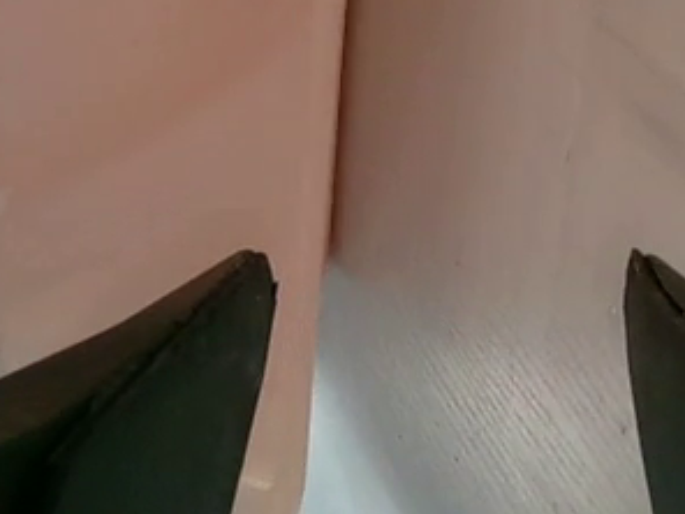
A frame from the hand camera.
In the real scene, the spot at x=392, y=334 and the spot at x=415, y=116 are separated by 7 cm, point to point.
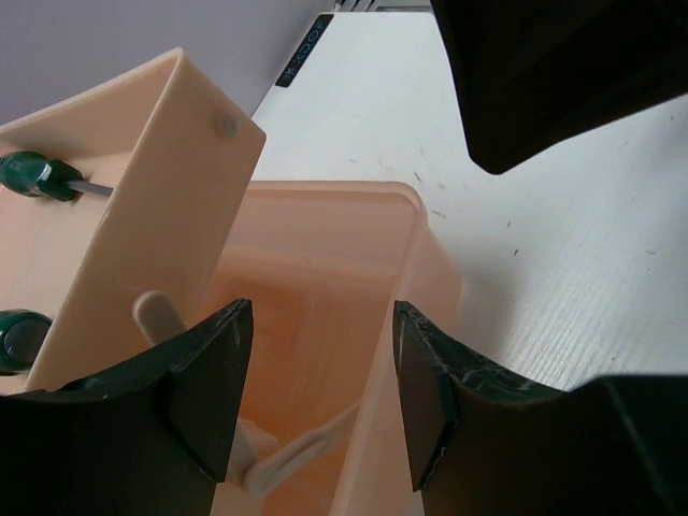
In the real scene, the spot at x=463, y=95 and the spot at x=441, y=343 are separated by 7 cm, point to point.
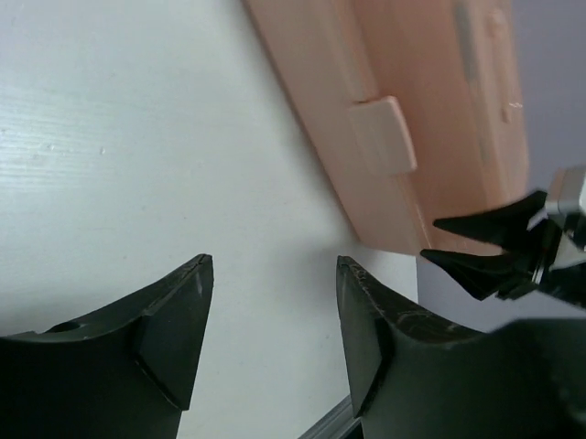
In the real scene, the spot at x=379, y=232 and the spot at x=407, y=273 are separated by 25 cm, point to point.
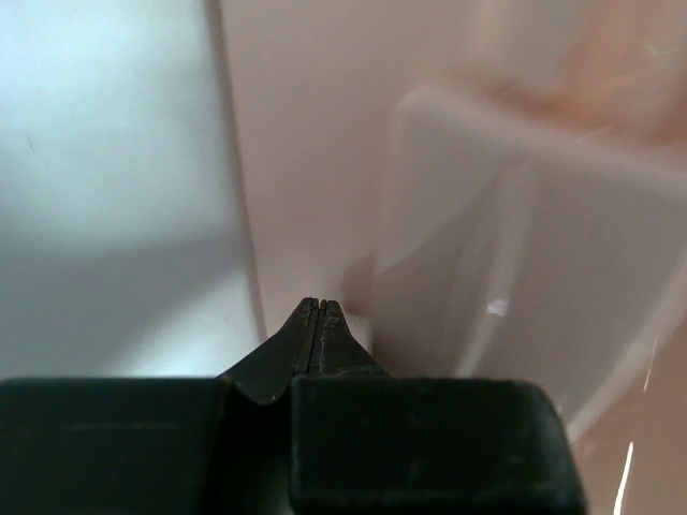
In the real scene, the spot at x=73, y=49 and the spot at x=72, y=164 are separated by 3 cm, point to point.
